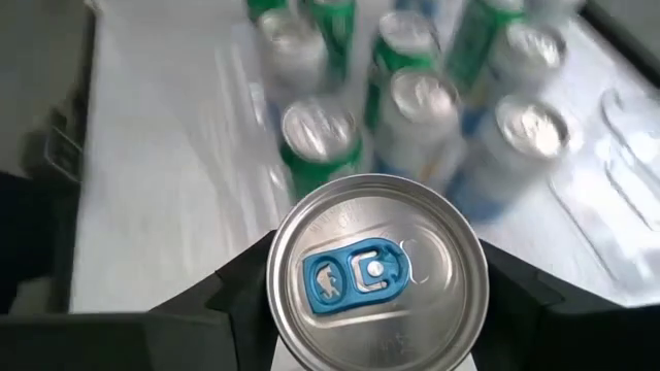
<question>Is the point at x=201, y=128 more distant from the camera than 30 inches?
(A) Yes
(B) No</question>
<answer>(B)</answer>
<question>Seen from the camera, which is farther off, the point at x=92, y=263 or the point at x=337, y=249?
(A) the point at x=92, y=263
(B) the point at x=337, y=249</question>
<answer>(A)</answer>
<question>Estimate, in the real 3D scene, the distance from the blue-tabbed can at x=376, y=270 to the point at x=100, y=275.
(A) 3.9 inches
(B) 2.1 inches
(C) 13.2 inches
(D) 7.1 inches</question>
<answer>(C)</answer>
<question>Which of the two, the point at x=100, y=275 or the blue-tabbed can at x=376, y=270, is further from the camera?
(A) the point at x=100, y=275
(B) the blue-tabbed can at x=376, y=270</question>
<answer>(A)</answer>
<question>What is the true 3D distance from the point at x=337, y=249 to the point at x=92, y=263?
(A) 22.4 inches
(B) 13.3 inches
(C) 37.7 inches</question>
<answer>(B)</answer>
